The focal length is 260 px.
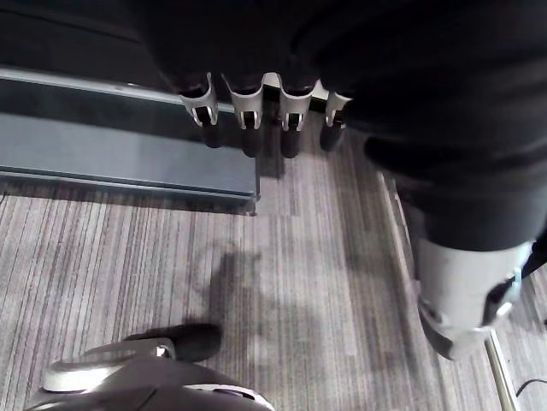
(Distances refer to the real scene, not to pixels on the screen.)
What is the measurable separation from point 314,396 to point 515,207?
65.9cm

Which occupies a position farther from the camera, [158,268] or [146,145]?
[158,268]

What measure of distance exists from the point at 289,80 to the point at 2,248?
0.67m

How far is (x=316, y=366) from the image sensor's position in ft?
1.98

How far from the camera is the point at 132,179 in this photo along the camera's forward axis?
47.2cm

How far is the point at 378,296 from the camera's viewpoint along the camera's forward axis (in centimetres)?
72.0

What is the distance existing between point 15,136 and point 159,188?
9.46 inches

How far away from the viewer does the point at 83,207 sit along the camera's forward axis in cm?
55.7

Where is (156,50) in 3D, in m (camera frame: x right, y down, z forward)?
(-0.035, -0.046, 0.074)

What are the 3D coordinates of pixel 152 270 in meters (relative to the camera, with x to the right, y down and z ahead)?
(-0.276, 0.122, 0.559)

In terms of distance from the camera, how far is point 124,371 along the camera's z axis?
22.1 cm

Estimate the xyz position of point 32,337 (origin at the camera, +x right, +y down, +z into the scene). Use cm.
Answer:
(-44.7, 22.4, 46.1)

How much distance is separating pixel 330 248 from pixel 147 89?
573 mm

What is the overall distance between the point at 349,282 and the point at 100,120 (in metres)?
0.67

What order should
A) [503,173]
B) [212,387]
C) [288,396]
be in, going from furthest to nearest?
1. [288,396]
2. [212,387]
3. [503,173]

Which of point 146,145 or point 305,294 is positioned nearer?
point 146,145

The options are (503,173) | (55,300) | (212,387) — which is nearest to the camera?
(503,173)

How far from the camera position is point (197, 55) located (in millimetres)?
75

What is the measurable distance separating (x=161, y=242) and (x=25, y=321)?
26.2 centimetres

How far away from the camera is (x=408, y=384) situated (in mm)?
663

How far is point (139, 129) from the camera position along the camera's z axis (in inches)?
19.98

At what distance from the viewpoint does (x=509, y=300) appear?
0.280 ft
